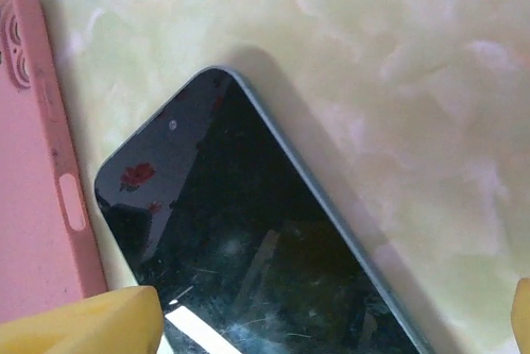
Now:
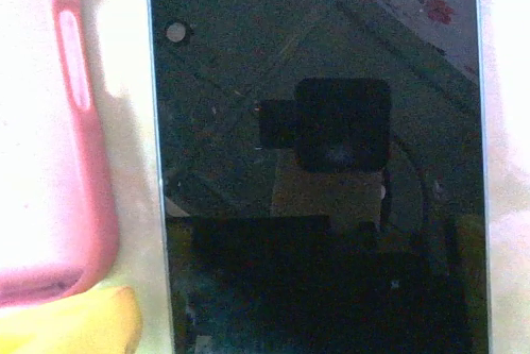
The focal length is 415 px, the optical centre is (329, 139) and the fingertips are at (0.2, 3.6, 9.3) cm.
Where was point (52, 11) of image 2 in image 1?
[55, 178]
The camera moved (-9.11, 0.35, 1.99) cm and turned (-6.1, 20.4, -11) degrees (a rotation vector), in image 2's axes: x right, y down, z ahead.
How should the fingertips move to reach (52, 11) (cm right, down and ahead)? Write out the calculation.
In image 1: (55, 178)
Lens distortion: small
Corrected for the turn = (55, 178) rotated by (6.1, -20.4, 11) degrees = (-238, 47)
Parallax in x = -238 - 52 = -290 px
Pixels from centre = -238 - 329 = -567 px
Depth = (focal length * move right - pixels from centre * move ahead) / parallax = (415 * (-9.11) - (-567) * 1.99) / (-290) = (-3780.65 - (-1128.33)) / (-290) = -2652.32 / (-290) = 9.1 cm
Right of the camera = (x - centre x) * depth / focal length = (52 - 329) * 9.1 / 415 = -6.1 cm
Down from the camera = (y - centre y) * depth / focal length = (11 - 139) * 9.1 / 415 = -2.8 cm
From the fingertips = (right, down, depth) - fingertips = (-6.1, -2.8, 9.1) - (0.2, 3.6, 9.3) = (-6.3, -6.4, -0.2) cm
Between the fingers? no
